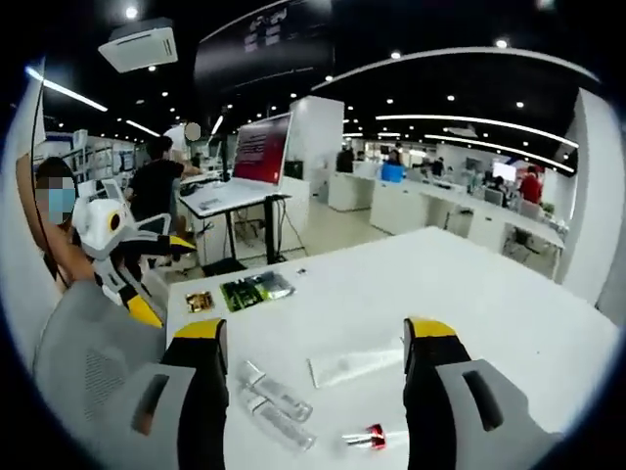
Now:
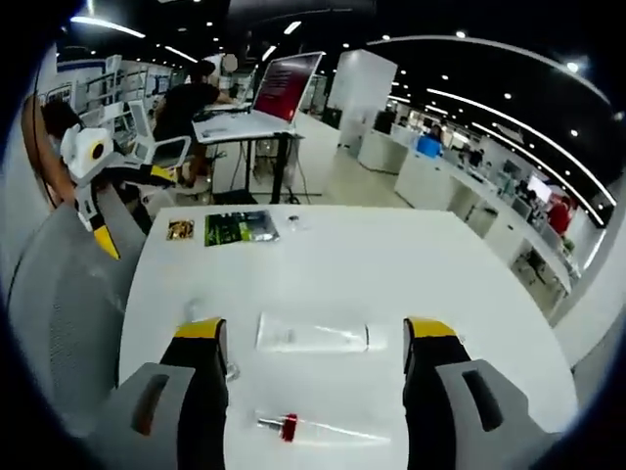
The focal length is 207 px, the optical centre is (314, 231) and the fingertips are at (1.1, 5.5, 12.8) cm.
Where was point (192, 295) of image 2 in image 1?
[239, 358]
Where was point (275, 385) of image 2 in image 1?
[345, 409]
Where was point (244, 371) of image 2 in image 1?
[314, 408]
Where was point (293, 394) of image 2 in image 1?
[364, 410]
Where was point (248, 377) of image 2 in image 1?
[321, 411]
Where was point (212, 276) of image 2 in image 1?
[250, 337]
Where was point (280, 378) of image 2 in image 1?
[347, 402]
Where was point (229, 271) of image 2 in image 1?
[264, 329]
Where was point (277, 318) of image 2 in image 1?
[323, 358]
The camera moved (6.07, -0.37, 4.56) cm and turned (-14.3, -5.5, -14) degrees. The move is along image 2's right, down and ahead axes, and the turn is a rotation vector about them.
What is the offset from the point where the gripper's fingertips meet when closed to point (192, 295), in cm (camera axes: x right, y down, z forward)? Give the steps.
Match in image 1: (239, 358)
Lens distortion: large, but it mostly cancels out here
Without the rotation = (239, 358) rotated by (14.3, 5.5, 14) degrees = (248, 277)
Shift in x = 248 - 192 = 56 px
Pixels from centre = 248 - 314 = -66 px
Depth = (focal length · move right - pixels from centre · move ahead) / shift = (207 · 6.07 - (-66) · 4.56) / 56 = (1256.49 - (-300.96)) / 56 = 1557.45 / 56 = 27.8 cm
Right of the camera ≈ -19.6 cm
Down from the camera ≈ 10.3 cm
From the fingertips = (right, down, depth) - fingertips = (-19.6, 10.3, 27.8) - (1.1, 5.5, 12.8) = (-20.7, 4.8, 15.0) cm
Between the fingers? no
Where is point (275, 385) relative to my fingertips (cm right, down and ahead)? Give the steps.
Match in image 1: (345, 409)
Lens distortion: too large to triangulate
Estimated depth ≈ 20.8 cm
Right of the camera ≈ -5.1 cm
Down from the camera ≈ 19.8 cm
From the fingertips = (right, down, depth) - fingertips = (-5.1, 19.8, 20.8) - (1.1, 5.5, 12.8) = (-6.2, 14.3, 8.0) cm
Between the fingers? no
